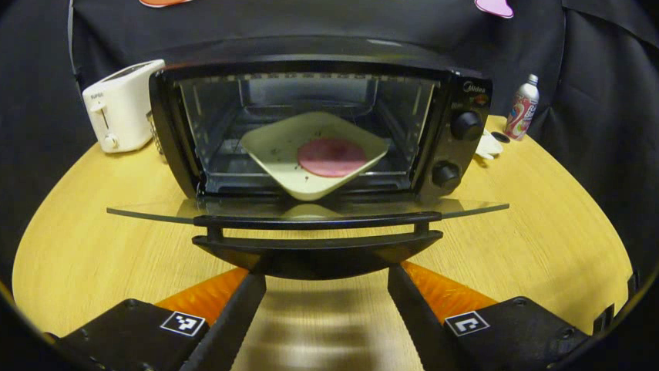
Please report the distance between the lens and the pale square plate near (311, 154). Approx. 26.8 cm.
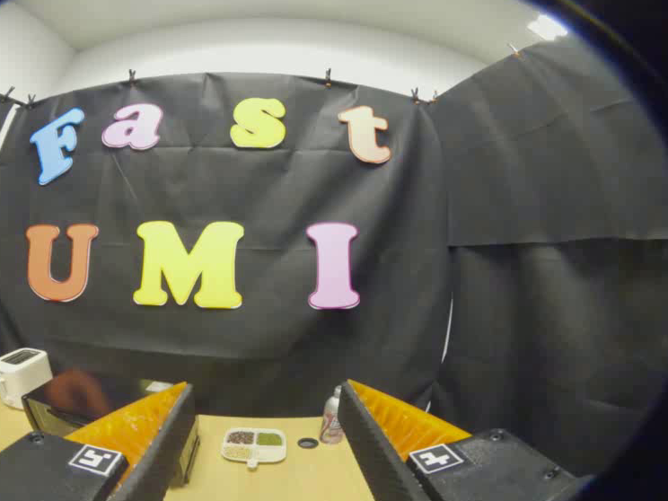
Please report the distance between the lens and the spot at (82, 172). Approx. 69.6 cm.
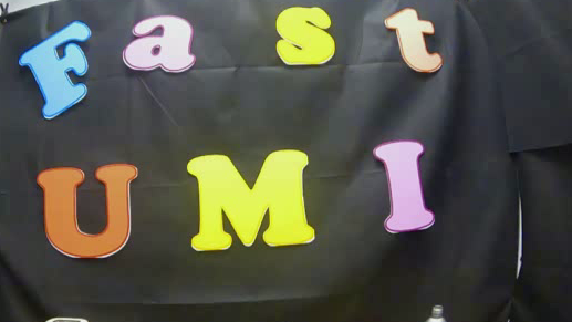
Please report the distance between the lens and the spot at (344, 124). Approx. 102.6 cm.
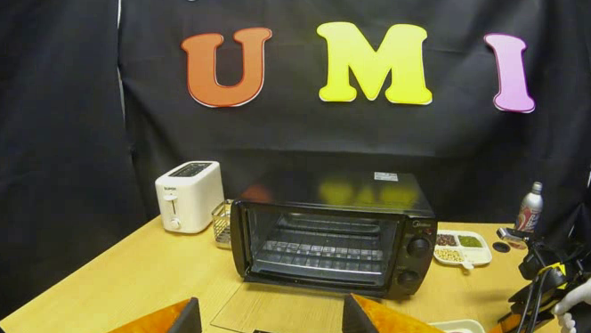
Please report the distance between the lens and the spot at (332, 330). Approx. 36.2 cm.
